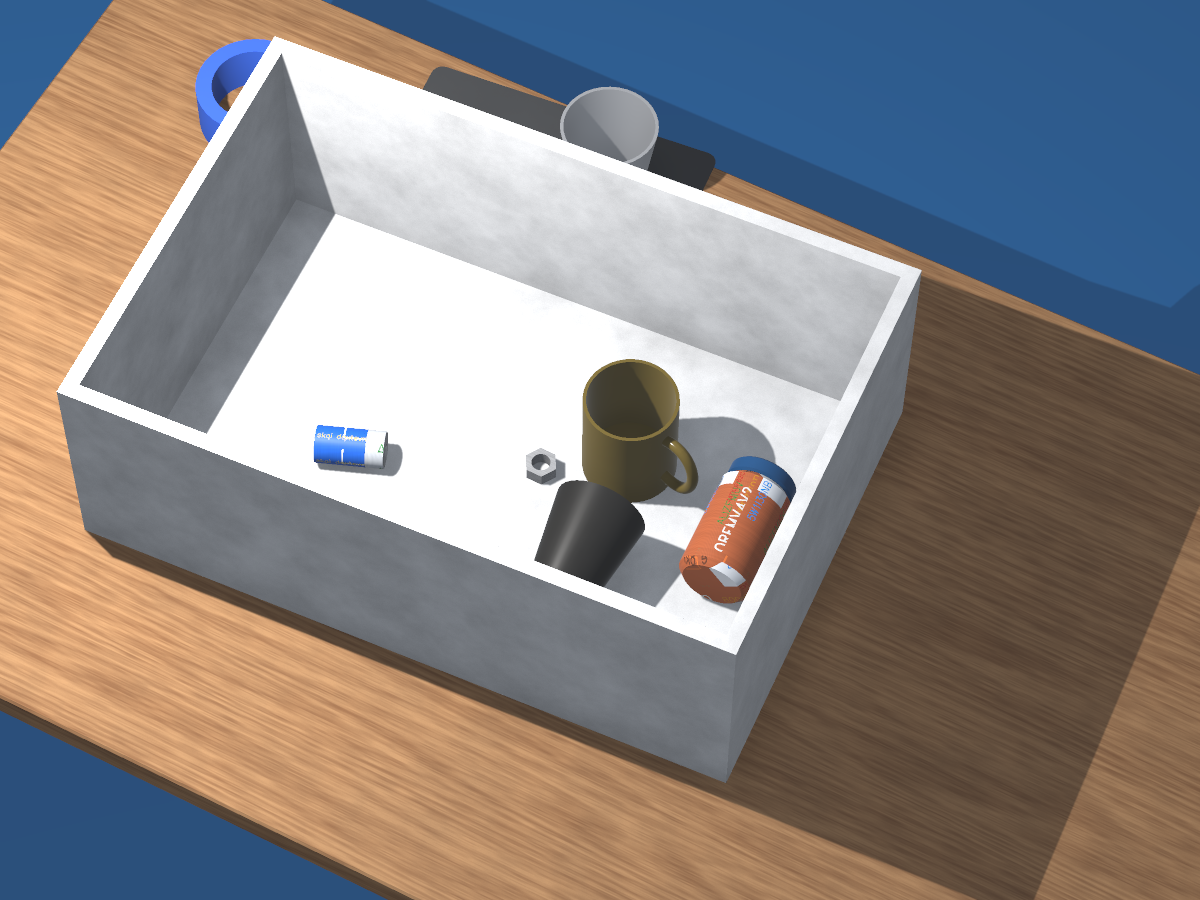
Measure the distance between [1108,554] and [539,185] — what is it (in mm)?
584

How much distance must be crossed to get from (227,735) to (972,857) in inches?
24.69

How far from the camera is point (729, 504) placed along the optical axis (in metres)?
3.31

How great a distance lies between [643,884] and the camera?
3.20 meters

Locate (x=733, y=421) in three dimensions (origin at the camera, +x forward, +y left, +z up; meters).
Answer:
(3.432, -0.117, 0.025)

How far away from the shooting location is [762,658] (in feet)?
10.48

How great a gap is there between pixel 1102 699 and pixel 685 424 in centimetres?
44.1

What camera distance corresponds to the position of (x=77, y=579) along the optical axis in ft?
10.98

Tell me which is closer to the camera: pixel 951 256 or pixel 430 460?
pixel 430 460

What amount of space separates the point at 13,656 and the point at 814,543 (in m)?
0.68

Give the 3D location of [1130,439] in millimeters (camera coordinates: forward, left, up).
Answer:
(3429, -465, 9)

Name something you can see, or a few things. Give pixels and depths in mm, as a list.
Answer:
- jar (737, 529): 3299 mm
- nut (538, 458): 3403 mm

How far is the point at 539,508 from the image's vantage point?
338.4 cm

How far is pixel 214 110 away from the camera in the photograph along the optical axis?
355.1 cm

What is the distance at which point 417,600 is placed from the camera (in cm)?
321.6

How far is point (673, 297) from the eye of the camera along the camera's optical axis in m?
3.42

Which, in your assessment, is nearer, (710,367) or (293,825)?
(293,825)

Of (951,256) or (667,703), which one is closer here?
(667,703)
